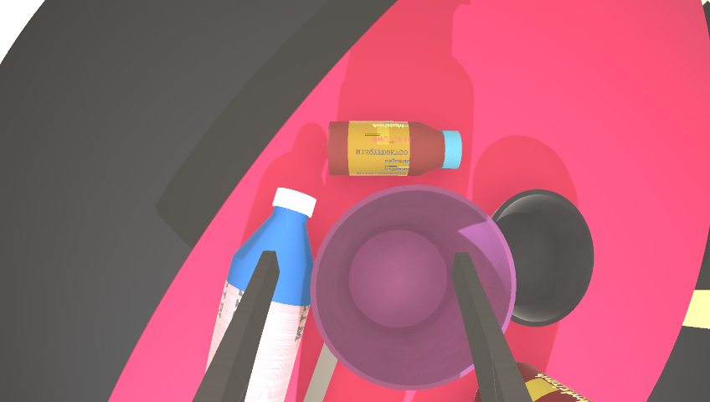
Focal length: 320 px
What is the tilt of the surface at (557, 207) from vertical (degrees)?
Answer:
10
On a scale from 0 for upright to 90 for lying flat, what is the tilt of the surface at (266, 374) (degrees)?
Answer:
51
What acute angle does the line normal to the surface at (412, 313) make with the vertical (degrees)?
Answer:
0
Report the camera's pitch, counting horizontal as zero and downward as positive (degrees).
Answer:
78
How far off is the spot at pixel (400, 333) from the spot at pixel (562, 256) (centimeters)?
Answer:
15.6
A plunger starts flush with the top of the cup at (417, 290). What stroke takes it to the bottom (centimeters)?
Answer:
10.4
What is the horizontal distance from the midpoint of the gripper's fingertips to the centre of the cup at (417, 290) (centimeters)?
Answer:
2.7
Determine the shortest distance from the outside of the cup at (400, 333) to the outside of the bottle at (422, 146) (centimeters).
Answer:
3.4
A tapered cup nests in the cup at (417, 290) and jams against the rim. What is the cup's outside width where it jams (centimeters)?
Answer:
9.4
